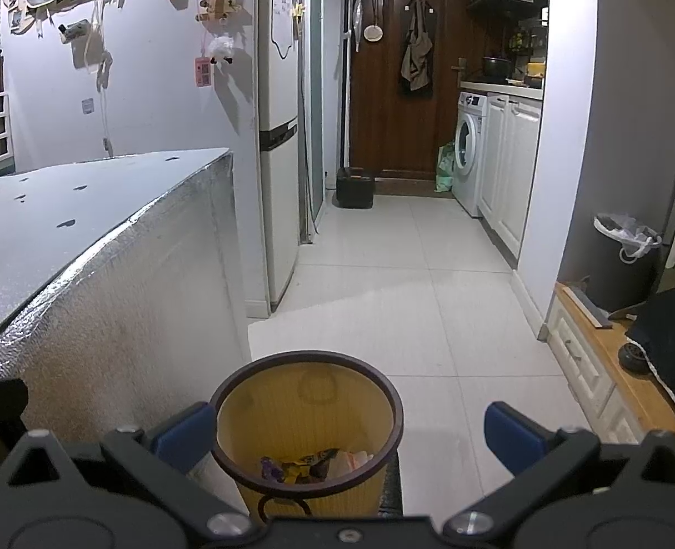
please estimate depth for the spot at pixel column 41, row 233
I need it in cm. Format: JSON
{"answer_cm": 40.5}

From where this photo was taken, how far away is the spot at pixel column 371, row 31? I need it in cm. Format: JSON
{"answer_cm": 286.7}

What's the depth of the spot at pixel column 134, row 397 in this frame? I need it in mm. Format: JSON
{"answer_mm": 427}

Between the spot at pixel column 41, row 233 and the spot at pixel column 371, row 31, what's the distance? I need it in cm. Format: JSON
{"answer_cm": 315.6}

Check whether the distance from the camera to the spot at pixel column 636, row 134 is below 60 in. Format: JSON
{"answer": true}

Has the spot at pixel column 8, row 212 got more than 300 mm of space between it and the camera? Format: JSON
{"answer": true}

